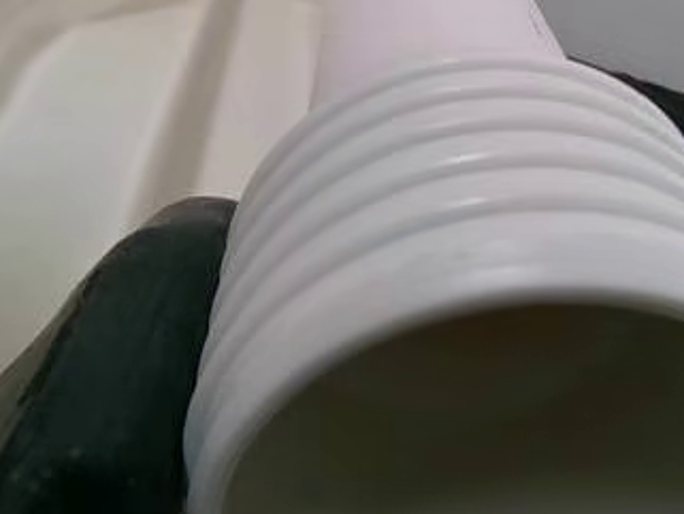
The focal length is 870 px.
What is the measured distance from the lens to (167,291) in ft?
0.216

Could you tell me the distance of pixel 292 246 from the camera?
2.45 inches

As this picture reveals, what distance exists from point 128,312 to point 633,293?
35mm

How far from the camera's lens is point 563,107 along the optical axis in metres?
0.063

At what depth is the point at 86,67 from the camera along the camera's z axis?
30.9 centimetres

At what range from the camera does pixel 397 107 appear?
0.065 metres

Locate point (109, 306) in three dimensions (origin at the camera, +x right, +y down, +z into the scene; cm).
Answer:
(-1.7, 0.3, 6.4)

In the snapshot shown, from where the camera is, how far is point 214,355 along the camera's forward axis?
6.3 cm

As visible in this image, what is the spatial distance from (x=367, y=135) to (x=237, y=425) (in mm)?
23

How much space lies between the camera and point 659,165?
6.2 centimetres

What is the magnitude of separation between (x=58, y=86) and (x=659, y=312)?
27.7 cm

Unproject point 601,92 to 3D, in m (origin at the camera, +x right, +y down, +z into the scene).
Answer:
(0.021, -0.013, 0.066)

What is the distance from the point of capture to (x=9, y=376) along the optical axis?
63mm

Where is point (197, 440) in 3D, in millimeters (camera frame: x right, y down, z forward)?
(-10, 12, 61)

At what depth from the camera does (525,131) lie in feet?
0.198

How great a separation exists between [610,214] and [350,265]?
0.70 inches

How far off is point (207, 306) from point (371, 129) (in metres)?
0.019

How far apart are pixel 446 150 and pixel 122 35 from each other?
0.993 feet
